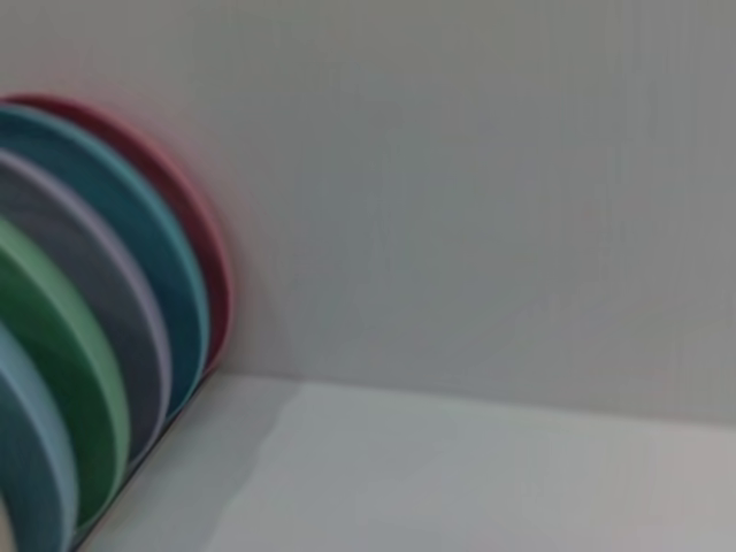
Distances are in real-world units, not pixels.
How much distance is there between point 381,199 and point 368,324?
78mm

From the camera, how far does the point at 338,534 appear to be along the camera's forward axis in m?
0.33

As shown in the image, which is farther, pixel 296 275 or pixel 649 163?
pixel 296 275

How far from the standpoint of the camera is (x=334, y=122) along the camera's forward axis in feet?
1.08

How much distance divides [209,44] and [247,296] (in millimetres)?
142

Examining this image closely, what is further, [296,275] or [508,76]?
[296,275]

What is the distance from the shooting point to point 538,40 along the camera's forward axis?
28.7 cm

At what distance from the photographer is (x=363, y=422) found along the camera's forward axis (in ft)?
1.30

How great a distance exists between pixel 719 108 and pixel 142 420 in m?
0.28

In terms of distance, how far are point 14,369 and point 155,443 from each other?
17.4cm

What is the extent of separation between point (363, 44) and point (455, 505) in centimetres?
21.7

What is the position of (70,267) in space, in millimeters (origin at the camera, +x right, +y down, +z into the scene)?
(-126, -4, 291)

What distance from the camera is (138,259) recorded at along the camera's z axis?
0.32 metres

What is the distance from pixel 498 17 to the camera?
286mm

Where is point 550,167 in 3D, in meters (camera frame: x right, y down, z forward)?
(0.078, -0.050, 0.314)

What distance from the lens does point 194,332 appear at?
33.4 centimetres

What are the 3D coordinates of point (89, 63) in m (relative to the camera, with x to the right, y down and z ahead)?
(-0.143, -0.107, 0.351)

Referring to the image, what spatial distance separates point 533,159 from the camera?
31.5 cm

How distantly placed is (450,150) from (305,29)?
0.08 m

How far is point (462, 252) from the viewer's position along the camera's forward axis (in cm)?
34.8
